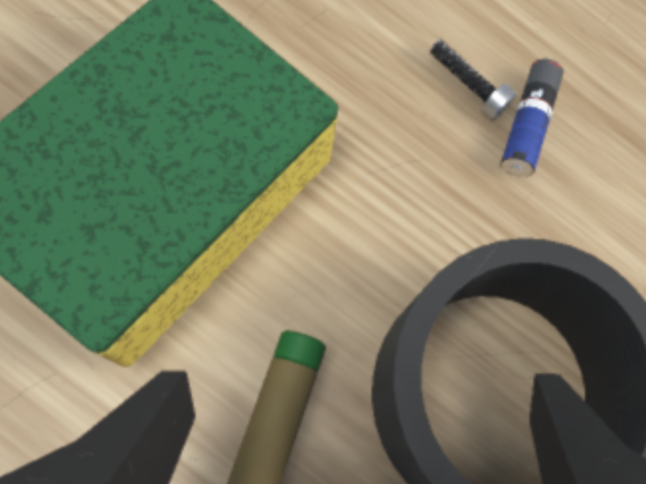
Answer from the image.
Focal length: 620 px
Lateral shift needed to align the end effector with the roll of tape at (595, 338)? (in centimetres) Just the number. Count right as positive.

+7.8

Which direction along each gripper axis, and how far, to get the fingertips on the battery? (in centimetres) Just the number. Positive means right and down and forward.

[+5.9, -2.2, +15.5]

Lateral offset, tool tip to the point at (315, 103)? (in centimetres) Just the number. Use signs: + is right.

-2.2

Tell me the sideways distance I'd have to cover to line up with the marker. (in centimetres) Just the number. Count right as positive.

-3.6

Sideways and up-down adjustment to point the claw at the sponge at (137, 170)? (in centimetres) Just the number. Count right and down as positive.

[-7.4, -2.1]

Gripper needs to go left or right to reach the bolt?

right

